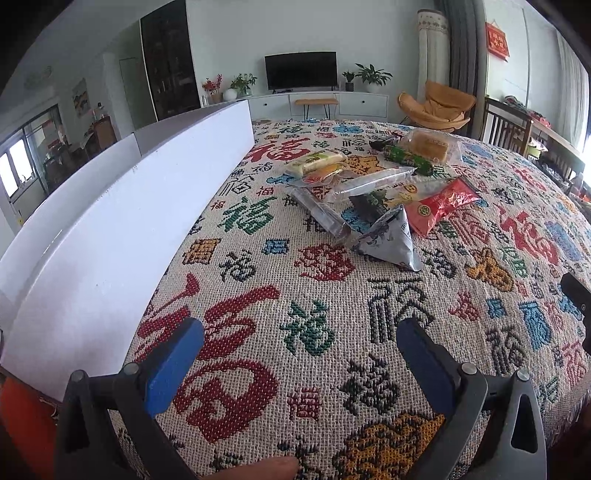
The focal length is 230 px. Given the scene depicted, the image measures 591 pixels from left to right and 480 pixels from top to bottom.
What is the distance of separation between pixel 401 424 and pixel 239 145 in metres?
0.411

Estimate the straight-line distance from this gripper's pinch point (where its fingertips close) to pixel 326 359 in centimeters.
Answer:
3.6

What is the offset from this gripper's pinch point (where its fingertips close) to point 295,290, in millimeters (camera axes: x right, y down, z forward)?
(-2, -7, 40)

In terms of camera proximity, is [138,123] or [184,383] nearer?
[184,383]

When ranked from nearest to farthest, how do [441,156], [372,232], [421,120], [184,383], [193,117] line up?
1. [184,383]
2. [372,232]
3. [441,156]
4. [193,117]
5. [421,120]

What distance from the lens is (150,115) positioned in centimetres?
273.7

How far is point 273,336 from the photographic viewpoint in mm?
145

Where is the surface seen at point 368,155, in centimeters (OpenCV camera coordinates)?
(11.9, -16.8, 35.0)

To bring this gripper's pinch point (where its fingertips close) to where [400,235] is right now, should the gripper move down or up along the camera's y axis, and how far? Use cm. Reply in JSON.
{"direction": "up", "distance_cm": 4.9}

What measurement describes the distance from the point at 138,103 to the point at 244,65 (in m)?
2.153

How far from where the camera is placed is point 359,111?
7.448 ft

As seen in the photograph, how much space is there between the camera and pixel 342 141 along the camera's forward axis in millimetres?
409

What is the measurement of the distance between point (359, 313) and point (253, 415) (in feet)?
0.321

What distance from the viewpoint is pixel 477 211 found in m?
0.226

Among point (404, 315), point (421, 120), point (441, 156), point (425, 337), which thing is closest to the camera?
point (425, 337)

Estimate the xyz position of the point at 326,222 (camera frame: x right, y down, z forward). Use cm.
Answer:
(2.5, -2.8, 20.4)

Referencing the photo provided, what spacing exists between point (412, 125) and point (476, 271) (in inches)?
88.44

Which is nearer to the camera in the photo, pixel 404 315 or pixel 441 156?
pixel 404 315

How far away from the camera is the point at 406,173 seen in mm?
270

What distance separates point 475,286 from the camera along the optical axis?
15.2 cm

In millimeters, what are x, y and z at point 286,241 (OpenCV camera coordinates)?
(-12, -12, 211)

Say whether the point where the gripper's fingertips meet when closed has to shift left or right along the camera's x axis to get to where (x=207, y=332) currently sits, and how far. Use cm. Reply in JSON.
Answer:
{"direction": "left", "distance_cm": 6.6}

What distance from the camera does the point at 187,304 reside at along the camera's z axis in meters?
0.166

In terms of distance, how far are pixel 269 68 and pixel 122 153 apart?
2720mm

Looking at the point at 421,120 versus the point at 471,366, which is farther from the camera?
the point at 421,120

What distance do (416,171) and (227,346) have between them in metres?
0.344

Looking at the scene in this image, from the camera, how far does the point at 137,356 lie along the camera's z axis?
0.131 m
